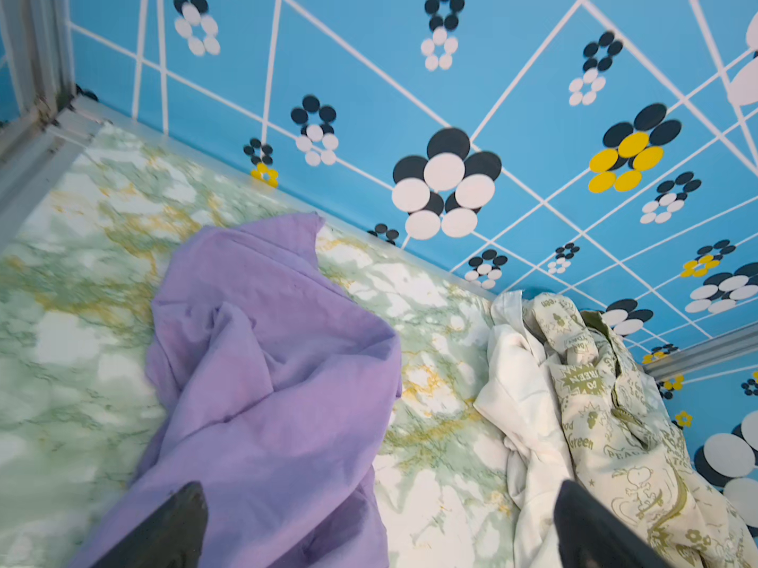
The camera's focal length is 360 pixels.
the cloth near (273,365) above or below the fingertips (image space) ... above
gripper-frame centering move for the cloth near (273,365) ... left 3.7 in, down 4.6 in
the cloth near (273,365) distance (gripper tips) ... 10.2 in
